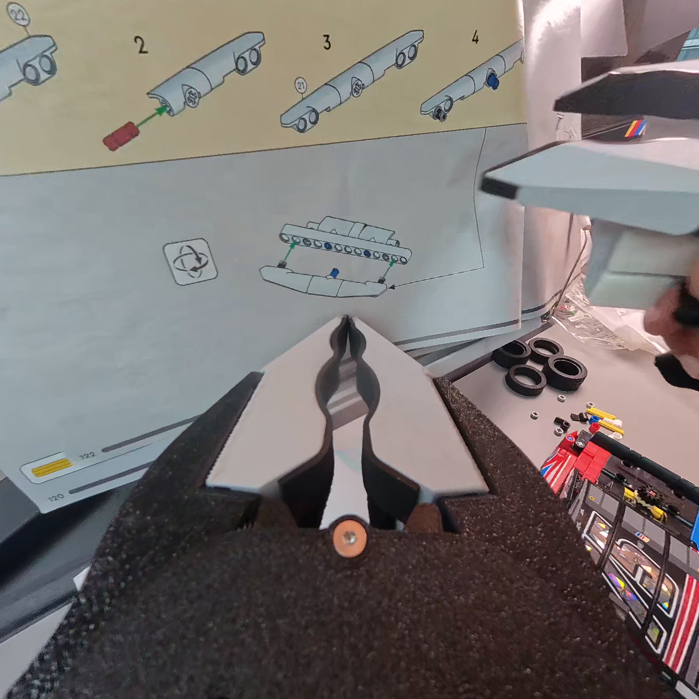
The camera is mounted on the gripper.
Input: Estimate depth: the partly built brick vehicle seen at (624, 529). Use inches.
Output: Estimated at 7.5 in.
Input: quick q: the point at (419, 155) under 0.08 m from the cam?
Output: No
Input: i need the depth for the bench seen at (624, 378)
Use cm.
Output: It's about 36.9 cm away.
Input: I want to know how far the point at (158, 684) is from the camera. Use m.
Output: That's 0.037 m.
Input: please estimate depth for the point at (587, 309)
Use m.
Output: 0.433 m from the camera.
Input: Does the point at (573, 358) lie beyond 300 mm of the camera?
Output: Yes
